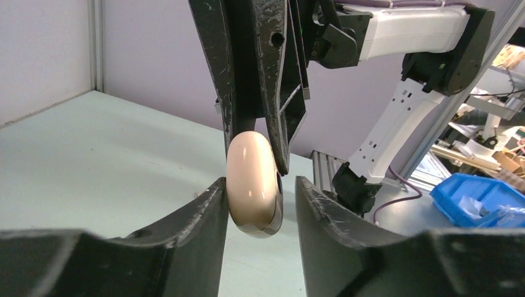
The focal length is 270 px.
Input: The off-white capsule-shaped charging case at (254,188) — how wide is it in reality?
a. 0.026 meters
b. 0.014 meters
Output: a.
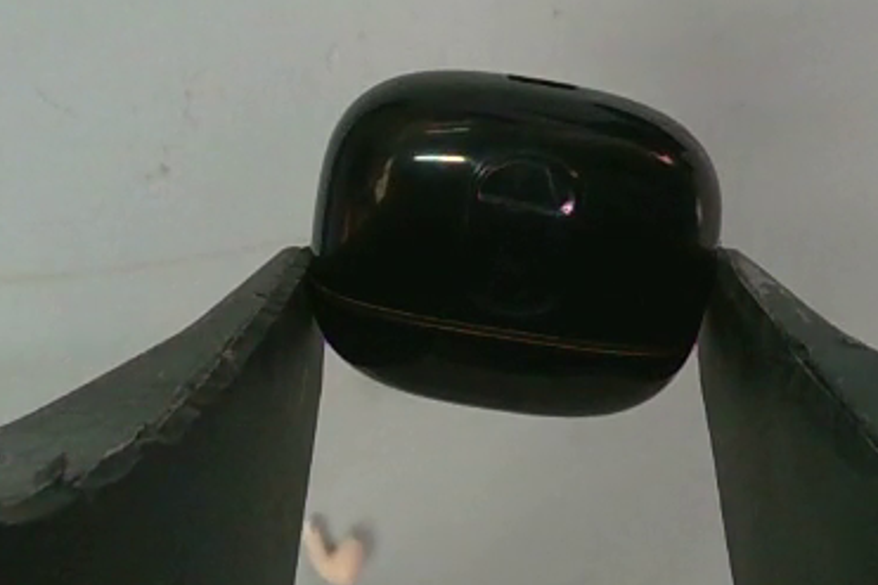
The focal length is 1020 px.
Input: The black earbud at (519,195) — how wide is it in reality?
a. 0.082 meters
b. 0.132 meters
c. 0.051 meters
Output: c.
